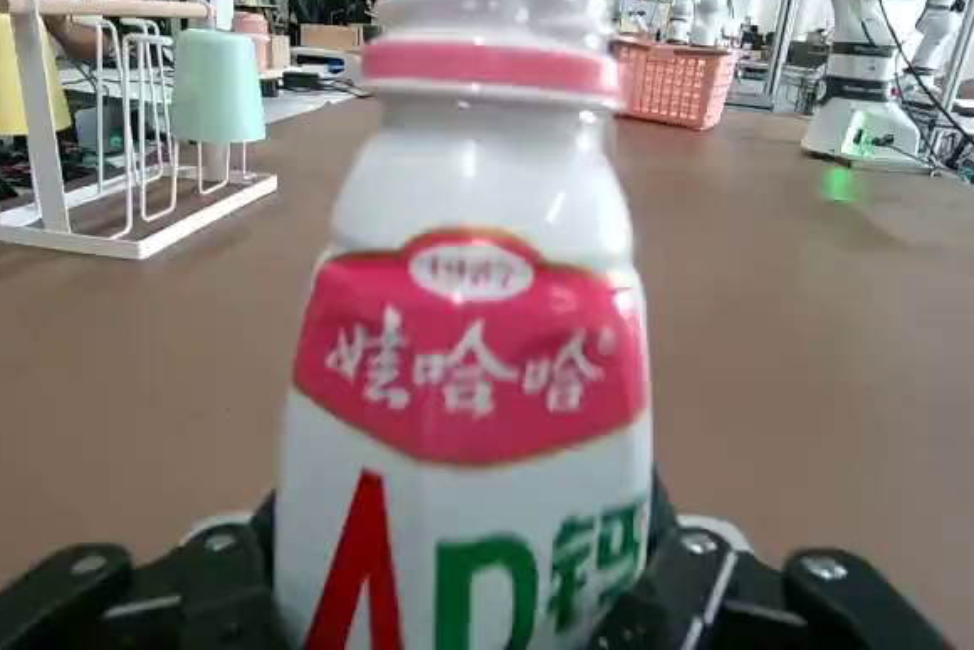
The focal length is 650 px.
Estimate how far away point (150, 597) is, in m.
0.097
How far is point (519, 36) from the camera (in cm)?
8.5
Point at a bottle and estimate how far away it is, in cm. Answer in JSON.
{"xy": [479, 331], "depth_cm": 7.5}
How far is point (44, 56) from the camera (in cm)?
44.4
